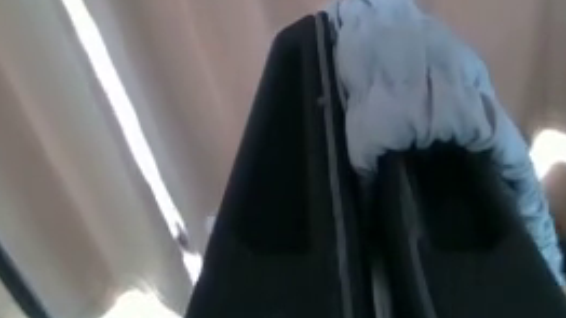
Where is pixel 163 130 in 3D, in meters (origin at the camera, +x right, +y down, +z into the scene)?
(-0.157, -0.039, 0.920)

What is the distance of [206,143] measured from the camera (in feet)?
3.167

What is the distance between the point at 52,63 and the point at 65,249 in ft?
1.096

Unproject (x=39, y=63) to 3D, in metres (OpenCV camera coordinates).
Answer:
(-0.284, -0.113, 0.811)

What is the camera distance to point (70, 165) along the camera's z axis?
966mm

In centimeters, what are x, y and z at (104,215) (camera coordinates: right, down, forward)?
(-26.2, 7.9, 104.4)

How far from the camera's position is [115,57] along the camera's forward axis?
0.809 m

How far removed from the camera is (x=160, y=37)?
2.665 feet

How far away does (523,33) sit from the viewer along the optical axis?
0.964 metres

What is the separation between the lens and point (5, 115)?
0.837 metres

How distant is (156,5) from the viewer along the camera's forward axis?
2.549 ft

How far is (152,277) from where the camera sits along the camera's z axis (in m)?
1.147

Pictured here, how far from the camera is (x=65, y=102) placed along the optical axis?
865mm
